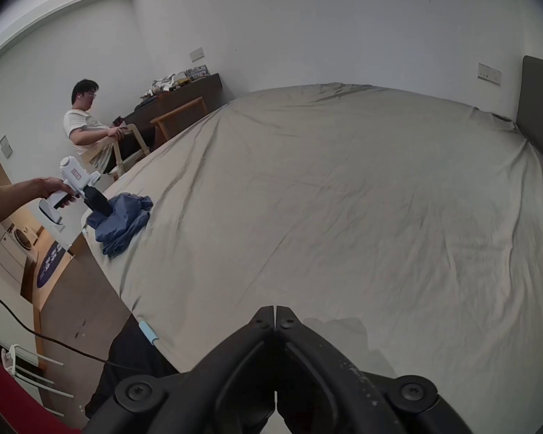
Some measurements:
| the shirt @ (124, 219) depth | 0.405 m |
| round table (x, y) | not visible |
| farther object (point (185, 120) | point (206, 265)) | point (185, 120) |
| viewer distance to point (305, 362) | 0.061 m |
